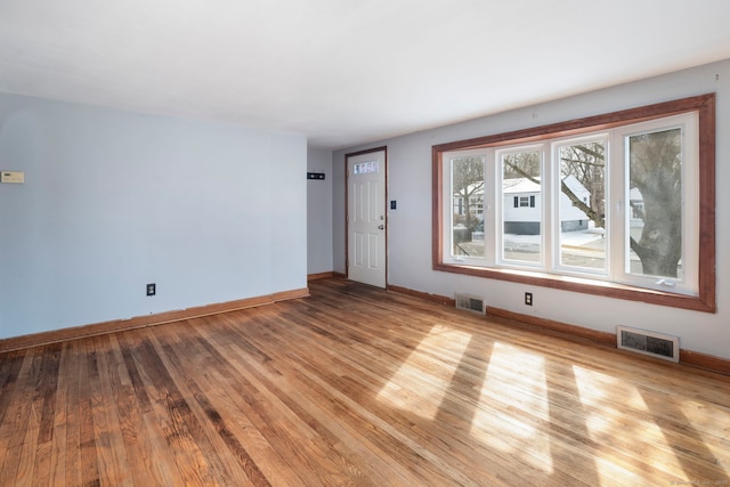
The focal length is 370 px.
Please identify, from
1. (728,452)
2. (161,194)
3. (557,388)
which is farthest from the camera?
(161,194)

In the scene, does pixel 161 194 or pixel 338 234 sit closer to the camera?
pixel 161 194

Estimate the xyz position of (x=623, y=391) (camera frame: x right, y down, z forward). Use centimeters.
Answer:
(174, 100, 246)

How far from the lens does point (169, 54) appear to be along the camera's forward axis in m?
2.47

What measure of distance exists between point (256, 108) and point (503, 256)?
3239 mm

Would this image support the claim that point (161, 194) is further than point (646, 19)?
Yes

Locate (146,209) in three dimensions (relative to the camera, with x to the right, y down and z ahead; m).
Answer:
(-2.39, -0.37, 4.00)

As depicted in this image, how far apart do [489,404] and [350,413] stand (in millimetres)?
884

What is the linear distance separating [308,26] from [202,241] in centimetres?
305

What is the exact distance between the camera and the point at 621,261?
3.36 m

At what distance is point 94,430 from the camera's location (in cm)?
206

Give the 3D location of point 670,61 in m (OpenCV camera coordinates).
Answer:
(2.23, -1.33, 2.67)

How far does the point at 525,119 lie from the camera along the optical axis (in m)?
3.87

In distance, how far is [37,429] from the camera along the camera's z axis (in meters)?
2.07

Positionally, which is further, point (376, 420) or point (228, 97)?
point (228, 97)

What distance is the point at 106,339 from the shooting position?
3605 mm

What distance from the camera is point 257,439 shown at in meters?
1.96

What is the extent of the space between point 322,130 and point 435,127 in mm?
1477

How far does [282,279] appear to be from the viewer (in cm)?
511

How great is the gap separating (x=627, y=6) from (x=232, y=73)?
259 cm

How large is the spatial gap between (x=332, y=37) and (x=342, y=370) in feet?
7.62

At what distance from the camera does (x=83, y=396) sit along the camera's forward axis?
2459mm

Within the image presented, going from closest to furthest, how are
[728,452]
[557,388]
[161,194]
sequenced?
[728,452], [557,388], [161,194]
